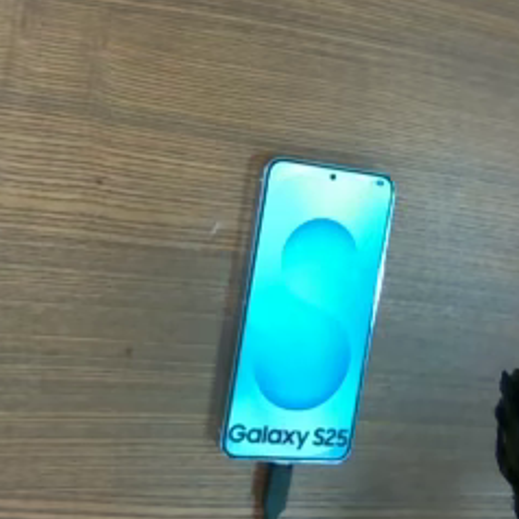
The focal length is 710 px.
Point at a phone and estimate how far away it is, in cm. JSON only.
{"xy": [323, 201], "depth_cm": 34.2}
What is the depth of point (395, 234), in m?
0.365
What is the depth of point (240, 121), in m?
0.338
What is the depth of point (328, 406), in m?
0.348
